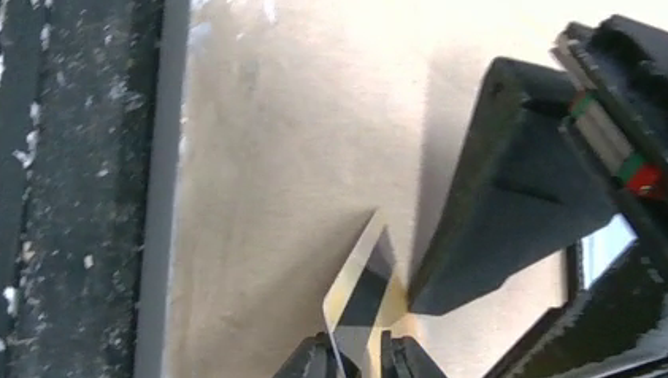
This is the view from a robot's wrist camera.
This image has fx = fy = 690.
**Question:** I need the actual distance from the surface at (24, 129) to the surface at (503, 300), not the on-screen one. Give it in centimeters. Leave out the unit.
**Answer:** 17.0

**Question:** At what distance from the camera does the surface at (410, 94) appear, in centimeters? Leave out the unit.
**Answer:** 22.6

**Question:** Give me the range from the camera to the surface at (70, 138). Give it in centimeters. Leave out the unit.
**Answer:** 17.6

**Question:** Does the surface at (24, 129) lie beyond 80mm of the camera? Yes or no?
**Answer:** yes

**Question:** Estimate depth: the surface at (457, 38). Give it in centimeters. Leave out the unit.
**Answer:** 24.2

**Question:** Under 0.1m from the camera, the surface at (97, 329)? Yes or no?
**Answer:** no

